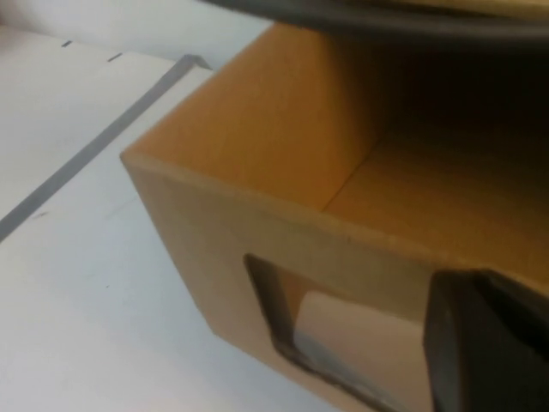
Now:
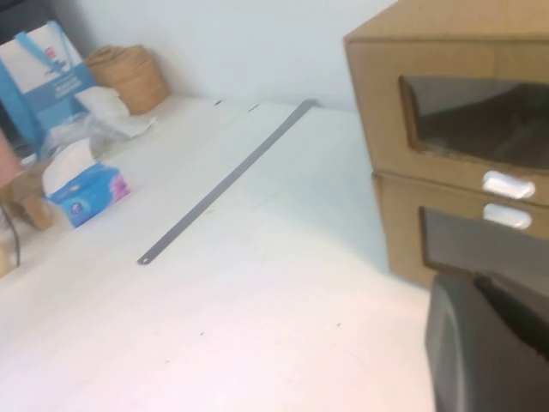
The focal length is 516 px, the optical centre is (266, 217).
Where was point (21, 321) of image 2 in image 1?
out of view
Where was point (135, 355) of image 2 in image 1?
out of view
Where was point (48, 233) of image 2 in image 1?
out of view
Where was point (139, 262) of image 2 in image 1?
out of view
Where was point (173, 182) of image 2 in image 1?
out of view
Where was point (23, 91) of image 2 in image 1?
out of view
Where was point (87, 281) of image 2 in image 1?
out of view
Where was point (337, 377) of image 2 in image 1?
out of view
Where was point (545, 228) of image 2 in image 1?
out of view
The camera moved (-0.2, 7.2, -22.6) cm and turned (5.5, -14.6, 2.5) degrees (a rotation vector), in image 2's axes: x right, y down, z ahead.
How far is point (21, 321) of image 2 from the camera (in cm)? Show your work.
Same point in image 1: out of view, so can't triangulate
Depth by eye: about 77.8 cm
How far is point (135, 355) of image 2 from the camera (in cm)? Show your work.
Same point in image 1: out of view, so can't triangulate
Depth by eye: about 63.8 cm
